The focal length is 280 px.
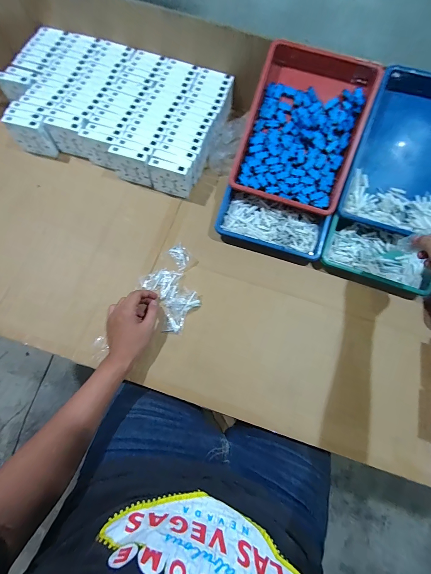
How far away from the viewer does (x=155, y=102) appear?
654 mm

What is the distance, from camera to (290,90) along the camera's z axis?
0.60 m

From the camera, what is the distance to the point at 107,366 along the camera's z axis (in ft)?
1.57

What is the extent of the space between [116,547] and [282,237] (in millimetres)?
564

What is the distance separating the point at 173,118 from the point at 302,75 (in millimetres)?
419

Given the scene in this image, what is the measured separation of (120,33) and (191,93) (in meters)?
0.25

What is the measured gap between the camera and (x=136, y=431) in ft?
1.53

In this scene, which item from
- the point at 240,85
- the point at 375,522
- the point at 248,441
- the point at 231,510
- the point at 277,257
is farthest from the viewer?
the point at 375,522

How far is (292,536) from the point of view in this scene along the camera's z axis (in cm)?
38.9

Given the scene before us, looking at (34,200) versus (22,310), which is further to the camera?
(34,200)

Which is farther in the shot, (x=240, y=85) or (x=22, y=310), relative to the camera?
(x=240, y=85)

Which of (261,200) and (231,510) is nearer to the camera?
(231,510)

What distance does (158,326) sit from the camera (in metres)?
0.56

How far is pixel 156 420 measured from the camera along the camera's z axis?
481 mm

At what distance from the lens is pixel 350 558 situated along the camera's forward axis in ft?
3.46

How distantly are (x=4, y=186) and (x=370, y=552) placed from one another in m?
1.71

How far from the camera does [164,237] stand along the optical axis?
63.2cm

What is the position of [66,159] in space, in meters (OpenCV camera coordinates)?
(-0.374, -0.319, 0.691)

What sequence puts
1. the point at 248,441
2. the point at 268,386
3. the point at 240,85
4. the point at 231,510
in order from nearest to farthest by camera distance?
the point at 231,510
the point at 248,441
the point at 268,386
the point at 240,85

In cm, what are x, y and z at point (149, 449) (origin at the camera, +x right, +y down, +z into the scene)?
(-10.7, 26.4, 44.6)

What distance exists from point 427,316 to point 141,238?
650mm

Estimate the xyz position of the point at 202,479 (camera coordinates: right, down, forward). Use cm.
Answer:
(-1.8, 26.5, 37.9)

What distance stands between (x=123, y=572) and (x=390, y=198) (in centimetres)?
72.5
